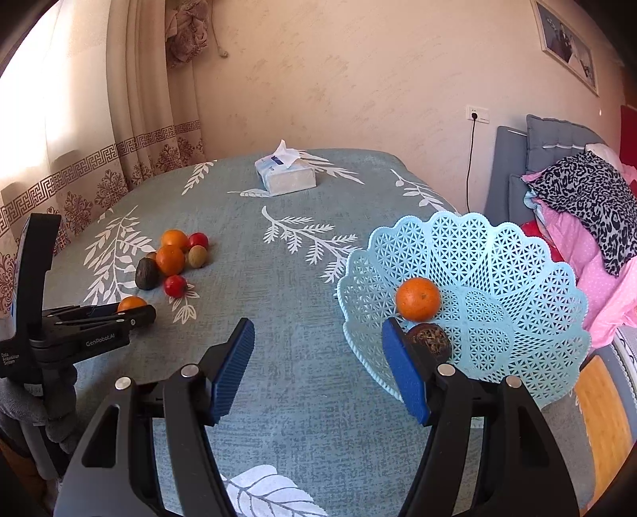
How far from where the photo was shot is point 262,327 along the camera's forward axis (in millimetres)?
210

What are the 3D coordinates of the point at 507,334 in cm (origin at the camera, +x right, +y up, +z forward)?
(17.1, -6.6, 16.1)

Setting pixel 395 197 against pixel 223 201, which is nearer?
pixel 395 197

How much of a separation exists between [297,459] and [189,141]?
1.323 meters

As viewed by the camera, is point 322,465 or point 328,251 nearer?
point 322,465

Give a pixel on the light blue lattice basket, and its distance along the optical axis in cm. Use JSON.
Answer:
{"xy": [498, 278], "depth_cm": 20.1}

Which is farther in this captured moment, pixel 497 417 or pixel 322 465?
pixel 322 465

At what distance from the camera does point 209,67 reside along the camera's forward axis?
2.851ft

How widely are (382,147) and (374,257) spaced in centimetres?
115.8

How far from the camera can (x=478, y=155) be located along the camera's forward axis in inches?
45.35

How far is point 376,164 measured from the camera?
0.544 meters

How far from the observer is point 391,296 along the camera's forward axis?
21.6 cm

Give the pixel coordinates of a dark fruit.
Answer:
[432,342]

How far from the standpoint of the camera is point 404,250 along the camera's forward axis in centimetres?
23.9

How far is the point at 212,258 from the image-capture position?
299 mm

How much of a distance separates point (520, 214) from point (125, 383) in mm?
1590

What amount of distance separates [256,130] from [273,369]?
1222 millimetres

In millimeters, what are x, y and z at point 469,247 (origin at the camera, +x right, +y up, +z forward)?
(166, 14, 227)

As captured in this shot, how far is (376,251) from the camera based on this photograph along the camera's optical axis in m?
0.225
